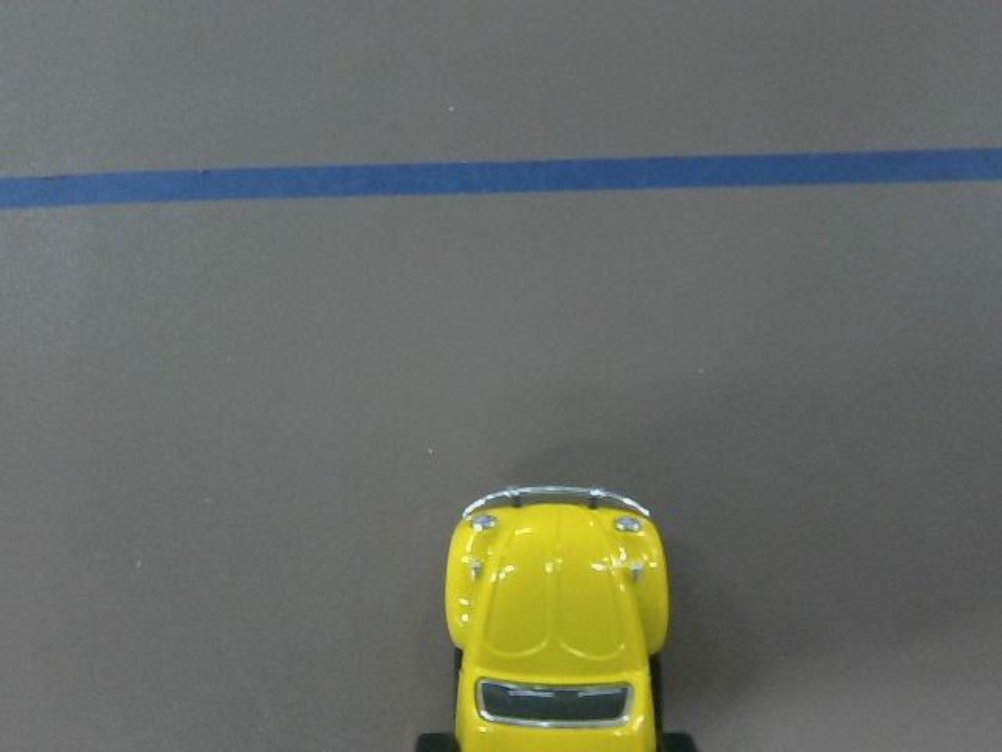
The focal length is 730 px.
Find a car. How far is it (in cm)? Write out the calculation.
Pixel: (555, 625)
Endpoints: (445, 618), (669, 618)
Span in pixels = 669 − 445 = 224 px
Physical span ≈ 4.5 cm
Distance from the camera = focal length × physical span / span in pixels = 730 × 4.5 / 224 = 14.7 cm
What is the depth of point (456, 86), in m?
0.22
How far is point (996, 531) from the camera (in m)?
0.19
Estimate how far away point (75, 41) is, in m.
0.23
